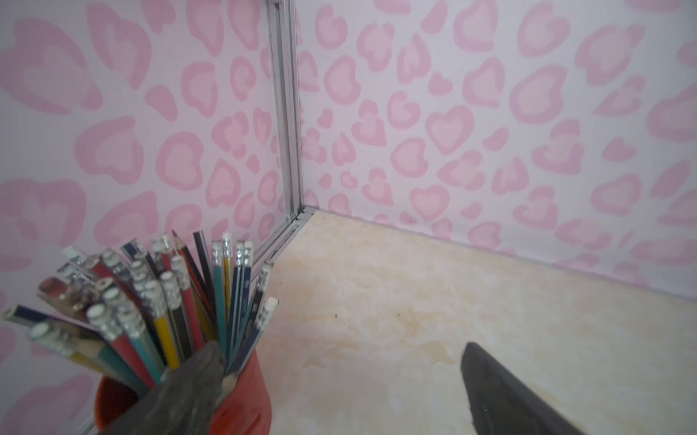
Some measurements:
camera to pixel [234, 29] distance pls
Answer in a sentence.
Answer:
It's 35.3 cm away.
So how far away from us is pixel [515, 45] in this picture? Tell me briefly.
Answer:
Around 33.8 cm.
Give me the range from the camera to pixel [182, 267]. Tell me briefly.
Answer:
Close to 14.0 cm.
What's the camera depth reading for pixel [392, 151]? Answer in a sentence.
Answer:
That's 46.3 cm.
